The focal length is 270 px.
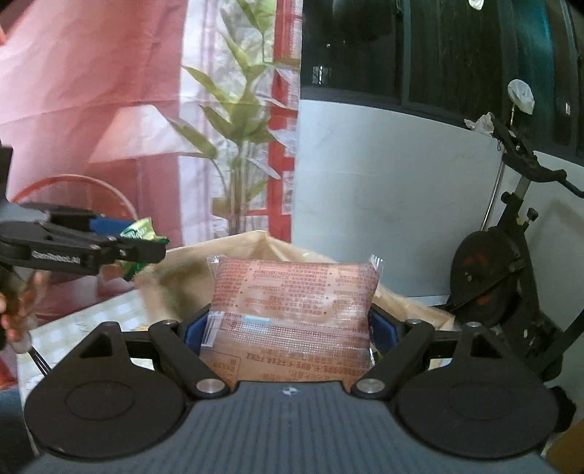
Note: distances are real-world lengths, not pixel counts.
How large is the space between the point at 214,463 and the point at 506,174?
1659 mm

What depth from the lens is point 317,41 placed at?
104.7 cm

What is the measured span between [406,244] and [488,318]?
56.5cm

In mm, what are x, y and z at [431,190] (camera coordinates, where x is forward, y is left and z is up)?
(1186, -685, 251)

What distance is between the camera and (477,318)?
1.032m

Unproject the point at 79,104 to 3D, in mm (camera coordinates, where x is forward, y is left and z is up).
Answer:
(380, 434, 283)

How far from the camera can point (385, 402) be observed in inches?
1.97

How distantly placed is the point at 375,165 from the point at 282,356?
1.168 m

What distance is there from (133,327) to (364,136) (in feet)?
3.553

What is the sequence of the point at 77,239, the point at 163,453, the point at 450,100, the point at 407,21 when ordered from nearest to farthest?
1. the point at 163,453
2. the point at 77,239
3. the point at 407,21
4. the point at 450,100

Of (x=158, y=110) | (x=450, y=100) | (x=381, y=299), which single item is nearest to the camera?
(x=381, y=299)

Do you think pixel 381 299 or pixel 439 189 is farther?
pixel 439 189

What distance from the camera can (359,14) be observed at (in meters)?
0.981

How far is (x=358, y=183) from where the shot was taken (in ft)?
3.829

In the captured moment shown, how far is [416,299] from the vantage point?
142.3cm

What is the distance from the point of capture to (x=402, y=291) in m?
1.409

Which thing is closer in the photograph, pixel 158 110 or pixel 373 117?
pixel 158 110

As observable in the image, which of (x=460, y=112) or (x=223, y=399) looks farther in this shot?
(x=460, y=112)

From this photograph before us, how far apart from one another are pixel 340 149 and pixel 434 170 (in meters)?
0.485

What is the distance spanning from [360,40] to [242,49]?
32.11 inches

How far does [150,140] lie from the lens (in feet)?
1.741

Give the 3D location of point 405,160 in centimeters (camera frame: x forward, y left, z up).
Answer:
(113.1, -52.4, 37.2)

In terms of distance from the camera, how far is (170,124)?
21.53 inches
